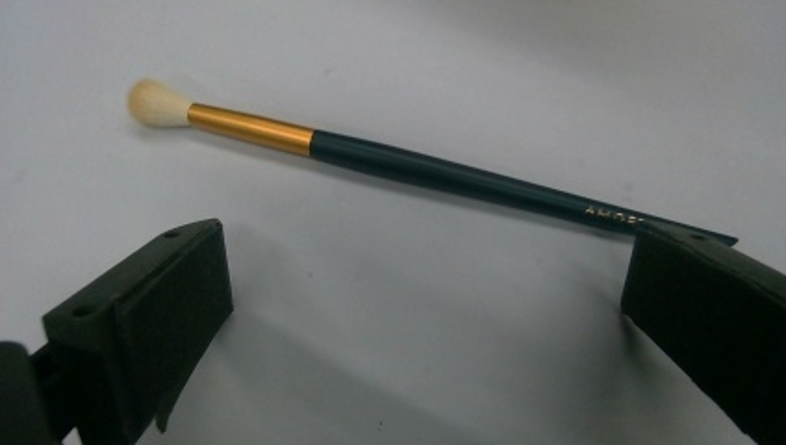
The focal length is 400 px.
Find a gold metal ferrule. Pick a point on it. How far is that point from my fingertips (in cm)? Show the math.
Where the fingertips would meet: pixel (424, 245), depth: about 11.2 cm
Gold metal ferrule: pixel (284, 136), depth: about 10.3 cm
Forward = object depth - fingertip depth = 10.3 - 11.2 = -0.9 cm
Right of the fingertips: about -3.6 cm
Down from the fingertips: about -2.9 cm
Straight-line distance = sqrt(forward^2 + right^2 + down^2) = sqrt((-0.9)^2 + (-3.6)^2 + (-2.9)^2) = 4.7 cm
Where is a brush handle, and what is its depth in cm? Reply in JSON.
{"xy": [377, 160], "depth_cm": 10.1}
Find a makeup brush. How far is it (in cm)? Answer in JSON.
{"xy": [162, 108], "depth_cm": 10.4}
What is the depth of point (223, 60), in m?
0.12
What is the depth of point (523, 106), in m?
0.12
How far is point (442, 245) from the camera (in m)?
0.10
